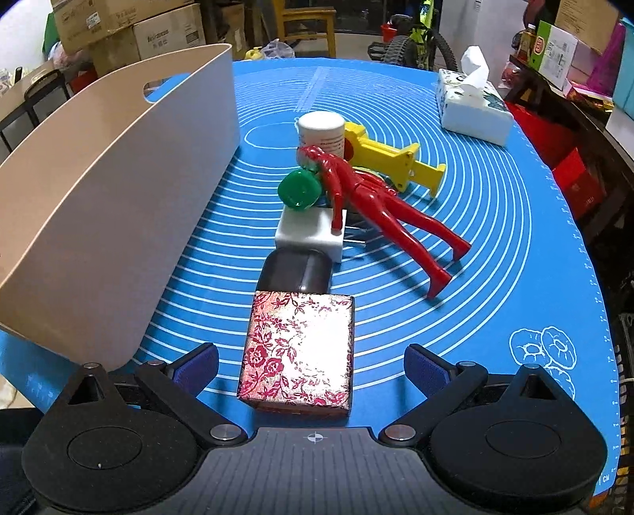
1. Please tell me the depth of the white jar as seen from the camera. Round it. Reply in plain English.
The camera is 0.21 meters from the white jar.
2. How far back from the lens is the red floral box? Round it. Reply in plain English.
The red floral box sits about 0.14 meters away.
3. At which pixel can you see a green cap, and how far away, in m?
(299,190), 0.18 meters
